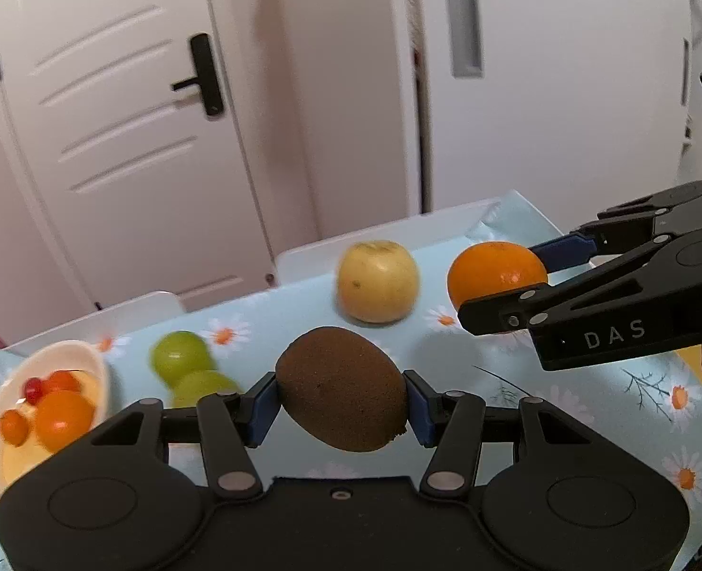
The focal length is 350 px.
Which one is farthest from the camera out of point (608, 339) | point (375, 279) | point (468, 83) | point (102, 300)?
point (102, 300)

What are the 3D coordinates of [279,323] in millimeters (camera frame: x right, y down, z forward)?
(-66, 34, 320)

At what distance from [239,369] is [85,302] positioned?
4.232ft

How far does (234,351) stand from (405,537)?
10.90 inches

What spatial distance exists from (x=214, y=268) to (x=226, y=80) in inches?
27.32

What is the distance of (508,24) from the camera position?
325 millimetres

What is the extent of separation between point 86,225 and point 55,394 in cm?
110.0

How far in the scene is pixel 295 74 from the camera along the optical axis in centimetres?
86.7

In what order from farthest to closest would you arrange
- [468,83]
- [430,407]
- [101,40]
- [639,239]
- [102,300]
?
[102,300] → [101,40] → [468,83] → [639,239] → [430,407]

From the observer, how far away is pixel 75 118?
2.566 feet

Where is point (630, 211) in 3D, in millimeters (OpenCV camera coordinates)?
(145, -40, 139)

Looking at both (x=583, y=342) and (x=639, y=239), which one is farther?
(x=639, y=239)

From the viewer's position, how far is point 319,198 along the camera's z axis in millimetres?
1103

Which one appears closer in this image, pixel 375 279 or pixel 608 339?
pixel 608 339

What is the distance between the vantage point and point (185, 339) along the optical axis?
25.3 centimetres

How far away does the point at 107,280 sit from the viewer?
3.737ft

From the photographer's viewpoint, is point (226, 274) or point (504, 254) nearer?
point (504, 254)

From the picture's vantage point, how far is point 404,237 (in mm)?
371

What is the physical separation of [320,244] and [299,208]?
95.5 centimetres

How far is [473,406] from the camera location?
0.094 metres

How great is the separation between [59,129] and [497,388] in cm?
132.3

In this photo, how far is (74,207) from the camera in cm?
93.9

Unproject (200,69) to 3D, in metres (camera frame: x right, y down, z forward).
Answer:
(-0.444, -0.654, 0.850)
